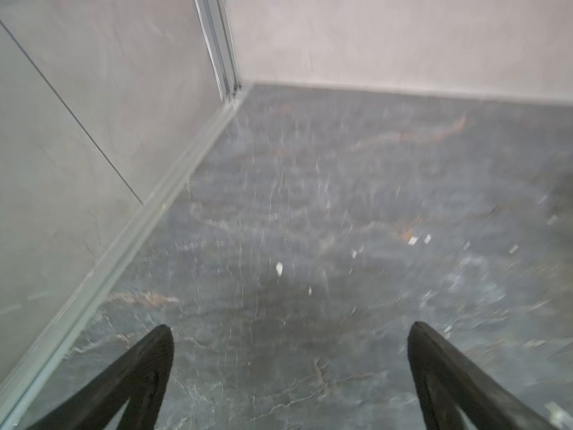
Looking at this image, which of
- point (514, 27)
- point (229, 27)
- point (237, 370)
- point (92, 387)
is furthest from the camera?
point (229, 27)

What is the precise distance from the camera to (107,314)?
0.215 m

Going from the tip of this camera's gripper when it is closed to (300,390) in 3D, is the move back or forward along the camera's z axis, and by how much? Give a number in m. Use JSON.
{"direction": "forward", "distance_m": 0.076}

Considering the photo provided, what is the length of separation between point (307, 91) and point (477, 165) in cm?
27.1

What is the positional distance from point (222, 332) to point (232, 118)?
0.293 meters

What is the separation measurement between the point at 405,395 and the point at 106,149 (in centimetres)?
36.6

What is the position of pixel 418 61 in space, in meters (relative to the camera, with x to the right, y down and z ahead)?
(0.203, -0.221, 0.359)

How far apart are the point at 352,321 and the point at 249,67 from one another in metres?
0.441

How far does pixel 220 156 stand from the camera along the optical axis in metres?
0.324

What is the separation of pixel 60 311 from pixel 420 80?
0.561m

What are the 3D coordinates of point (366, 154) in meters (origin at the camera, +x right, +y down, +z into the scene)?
(0.102, -0.072, 0.301)

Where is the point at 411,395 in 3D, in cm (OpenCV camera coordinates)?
(8.4, 11.4, 16.4)

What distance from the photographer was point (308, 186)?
279 mm

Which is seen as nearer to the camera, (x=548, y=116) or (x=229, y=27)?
(x=548, y=116)

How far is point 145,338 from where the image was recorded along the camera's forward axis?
0.086m

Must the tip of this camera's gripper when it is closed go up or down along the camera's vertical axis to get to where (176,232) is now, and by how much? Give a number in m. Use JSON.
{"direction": "up", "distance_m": 0.031}

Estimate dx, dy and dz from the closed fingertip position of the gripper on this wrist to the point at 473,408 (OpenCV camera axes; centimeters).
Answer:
(4.8, -0.1, -3.3)

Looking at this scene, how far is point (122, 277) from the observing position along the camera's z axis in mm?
234

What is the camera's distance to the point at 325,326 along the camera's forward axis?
193 millimetres

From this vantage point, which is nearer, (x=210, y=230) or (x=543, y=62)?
(x=210, y=230)

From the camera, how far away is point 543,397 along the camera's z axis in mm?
157

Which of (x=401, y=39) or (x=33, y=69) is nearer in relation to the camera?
(x=33, y=69)

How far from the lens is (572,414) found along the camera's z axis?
151mm

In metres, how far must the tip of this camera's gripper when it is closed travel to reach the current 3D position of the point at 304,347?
0.102

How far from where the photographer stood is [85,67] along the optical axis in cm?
24.8

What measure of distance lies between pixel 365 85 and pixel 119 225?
426 mm

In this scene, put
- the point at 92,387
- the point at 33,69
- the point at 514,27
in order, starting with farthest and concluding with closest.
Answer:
the point at 514,27 > the point at 33,69 > the point at 92,387
